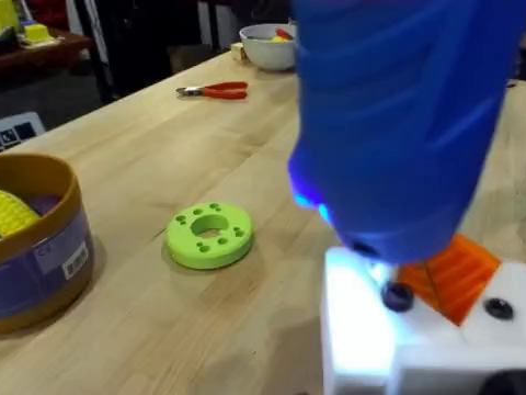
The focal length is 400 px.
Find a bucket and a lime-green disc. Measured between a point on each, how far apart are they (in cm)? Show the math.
Bucket: pixel (14, 263), depth ≈ 28.9 cm
Lime-green disc: pixel (210, 233), depth ≈ 42.7 cm
Difference in the image plane ≈ 11.0 cm
Depth difference = 42.7 − 28.9 = 13.8 cm
Distance = √(difference in the image plane² + depth difference²) = √(11.0² + 13.8²) = 17.6 cm
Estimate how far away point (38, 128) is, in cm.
141.7
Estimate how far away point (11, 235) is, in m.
0.279
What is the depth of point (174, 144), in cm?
59.5
